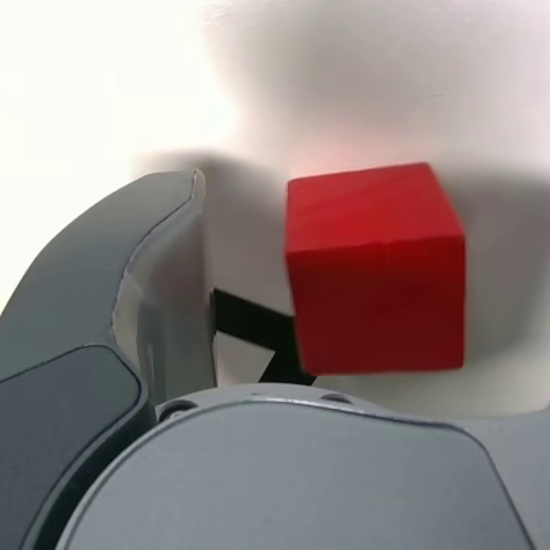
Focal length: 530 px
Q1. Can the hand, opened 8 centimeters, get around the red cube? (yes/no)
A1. Yes

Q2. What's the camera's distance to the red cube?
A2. The distance from the camera to the red cube is 11.4 centimeters.

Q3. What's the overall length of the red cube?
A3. Physically, the red cube is about 5.3 centimeters in length.

